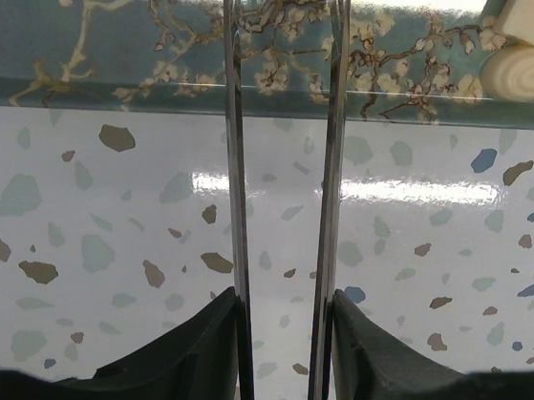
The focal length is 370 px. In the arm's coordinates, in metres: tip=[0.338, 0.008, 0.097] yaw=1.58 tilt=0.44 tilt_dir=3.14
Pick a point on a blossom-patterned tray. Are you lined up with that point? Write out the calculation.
Blossom-patterned tray: pixel (107, 54)
Where the gripper would land: (290, 218)
Gap right in the picture ~ -0.088 m
Gap up in the picture ~ 0.089 m
Picture right, in the arm's axes = (cos(yaw), sin(yaw)) = (cos(1.58), sin(1.58)) = (-0.009, 1.000)
Picture up, in the arm's axes = (-sin(yaw), cos(yaw)) = (-1.000, -0.009)
Move = gap right * picture right + gap up * picture up = -0.088 * (-0.009, 1.000) + 0.089 * (-1.000, -0.009) = (-0.088, -0.089) m
Target = tip + move = (0.338, 0.008) + (-0.088, -0.089) = (0.250, -0.081) m
Length of the move = sqrt((-0.088)**2 + (-0.089)**2) = 0.125 m
Lined up (within 0.02 m)? 0.125 >= 0.02, so no
